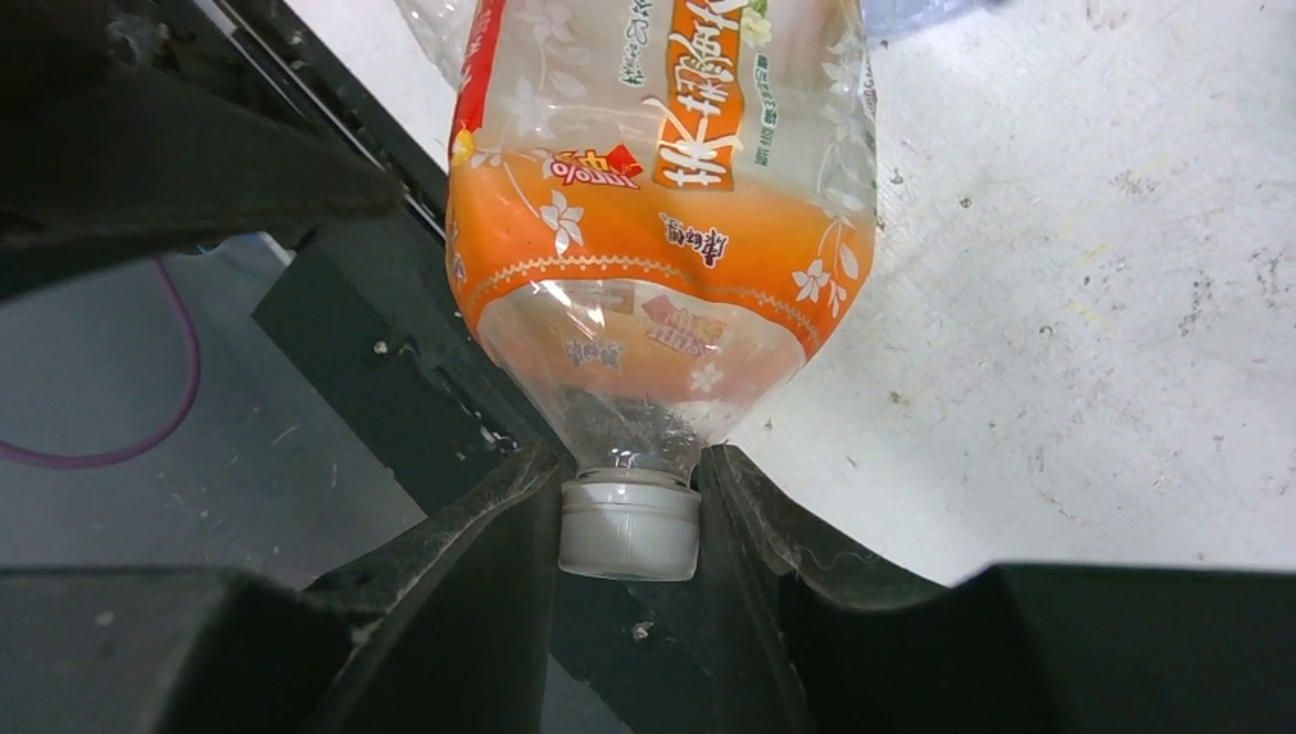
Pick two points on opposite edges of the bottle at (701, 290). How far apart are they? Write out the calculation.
Real size ≈ 9.2 cm
Opposite edges: (453, 290), (858, 290)
Size in pixels = 858 − 453 = 405 px
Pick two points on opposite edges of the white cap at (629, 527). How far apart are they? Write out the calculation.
Real size ≈ 2.1 cm
Opposite edges: (627, 578), (633, 469)
Size in pixels = √((633 − 627)² + (578 − 469)²) = 109 px
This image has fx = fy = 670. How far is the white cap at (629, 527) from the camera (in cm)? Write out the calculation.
Depth = focal length × real size ÷ size in pixels = 670 × 2.1 ÷ 109 = 12.9 cm
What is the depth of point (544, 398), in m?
0.142
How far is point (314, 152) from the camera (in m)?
0.179
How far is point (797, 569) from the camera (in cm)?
7.3
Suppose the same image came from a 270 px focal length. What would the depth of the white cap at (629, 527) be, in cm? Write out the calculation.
Depth = focal length × real size ÷ size in pixels = 270 × 2.1 ÷ 109 = 5.2 cm
